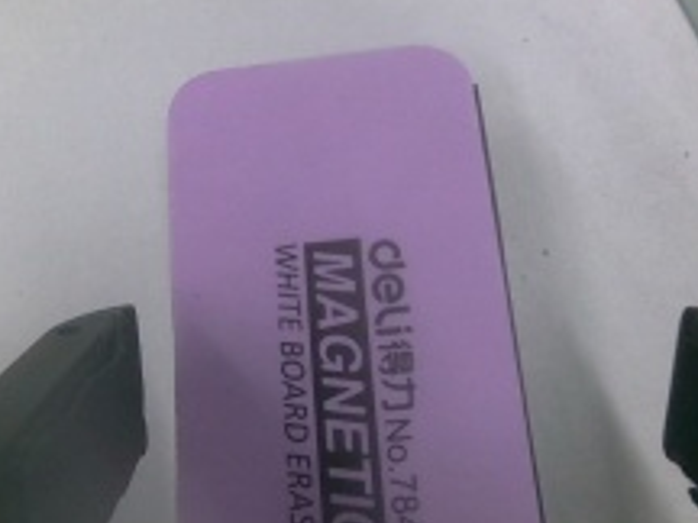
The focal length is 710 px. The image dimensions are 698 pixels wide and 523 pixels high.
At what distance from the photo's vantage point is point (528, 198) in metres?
0.138

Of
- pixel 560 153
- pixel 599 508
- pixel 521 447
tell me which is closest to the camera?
pixel 521 447

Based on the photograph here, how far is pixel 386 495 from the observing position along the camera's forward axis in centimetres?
9.5

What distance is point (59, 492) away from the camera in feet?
0.235

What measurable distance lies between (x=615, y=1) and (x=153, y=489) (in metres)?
0.135

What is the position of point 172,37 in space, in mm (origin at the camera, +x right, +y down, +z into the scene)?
(-38, -49, 156)

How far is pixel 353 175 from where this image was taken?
111 millimetres

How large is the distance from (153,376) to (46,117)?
63 mm

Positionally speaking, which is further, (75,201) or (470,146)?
(75,201)

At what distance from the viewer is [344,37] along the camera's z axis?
0.500ft

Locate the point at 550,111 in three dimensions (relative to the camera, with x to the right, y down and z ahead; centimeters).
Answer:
(4.1, -3.0, 14.4)

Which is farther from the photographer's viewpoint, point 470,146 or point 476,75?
point 476,75

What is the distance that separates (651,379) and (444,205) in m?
0.052

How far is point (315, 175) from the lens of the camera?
111 mm

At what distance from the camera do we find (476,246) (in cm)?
10.6

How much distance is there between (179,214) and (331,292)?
1.09 inches

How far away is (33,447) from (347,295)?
50 mm

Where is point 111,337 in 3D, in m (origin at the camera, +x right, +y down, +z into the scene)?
(-0.030, 0.010, 0.089)

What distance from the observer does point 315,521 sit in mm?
94

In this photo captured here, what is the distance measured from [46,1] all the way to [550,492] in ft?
0.489

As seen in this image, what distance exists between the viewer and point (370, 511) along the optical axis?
9.4 cm

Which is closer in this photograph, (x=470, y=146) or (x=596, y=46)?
(x=470, y=146)

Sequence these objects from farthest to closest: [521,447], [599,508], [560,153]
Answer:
[560,153], [599,508], [521,447]
